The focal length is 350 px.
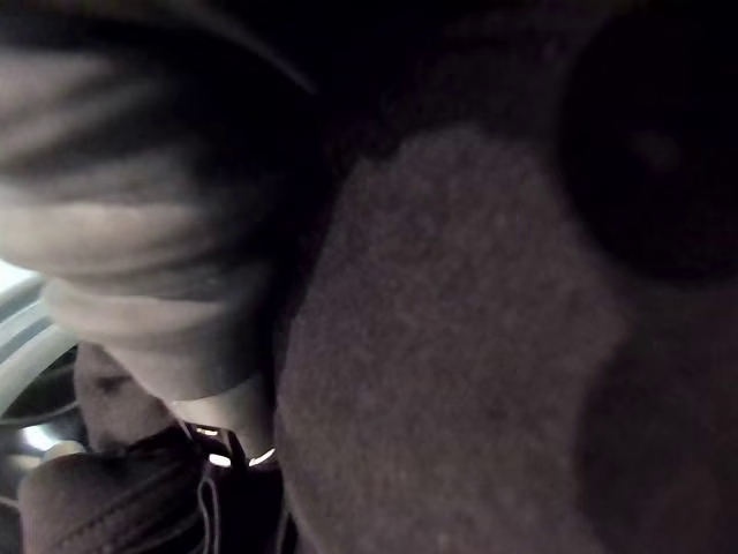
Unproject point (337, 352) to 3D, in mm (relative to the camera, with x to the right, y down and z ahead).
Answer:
(-4, 11, 63)

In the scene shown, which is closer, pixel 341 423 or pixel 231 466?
pixel 341 423

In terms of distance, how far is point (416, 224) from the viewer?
0.194ft

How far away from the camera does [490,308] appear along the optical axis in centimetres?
5.5

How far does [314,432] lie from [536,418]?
0.038 metres

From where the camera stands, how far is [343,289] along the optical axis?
64 millimetres

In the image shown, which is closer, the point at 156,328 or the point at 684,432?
the point at 684,432

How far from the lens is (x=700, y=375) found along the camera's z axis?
0.042m

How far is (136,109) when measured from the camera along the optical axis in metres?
0.048

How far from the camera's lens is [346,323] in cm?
6.3

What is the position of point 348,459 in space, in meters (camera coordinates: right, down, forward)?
(-0.002, 0.029, 0.060)

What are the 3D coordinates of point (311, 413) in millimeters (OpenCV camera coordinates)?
(-9, 23, 66)

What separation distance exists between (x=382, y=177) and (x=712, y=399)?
5.5 cm

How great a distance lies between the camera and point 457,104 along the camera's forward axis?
2.17 inches

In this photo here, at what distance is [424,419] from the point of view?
0.055 m

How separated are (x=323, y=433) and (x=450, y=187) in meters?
0.049

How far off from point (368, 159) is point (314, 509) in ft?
0.212

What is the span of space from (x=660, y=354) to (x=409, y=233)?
3.8cm

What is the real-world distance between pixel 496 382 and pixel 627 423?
0.053ft

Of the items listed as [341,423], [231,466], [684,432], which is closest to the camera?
[684,432]

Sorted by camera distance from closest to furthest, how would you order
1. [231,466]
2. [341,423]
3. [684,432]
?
[684,432]
[341,423]
[231,466]

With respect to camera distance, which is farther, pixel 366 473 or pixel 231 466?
pixel 231 466

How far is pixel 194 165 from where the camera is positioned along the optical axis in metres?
0.055
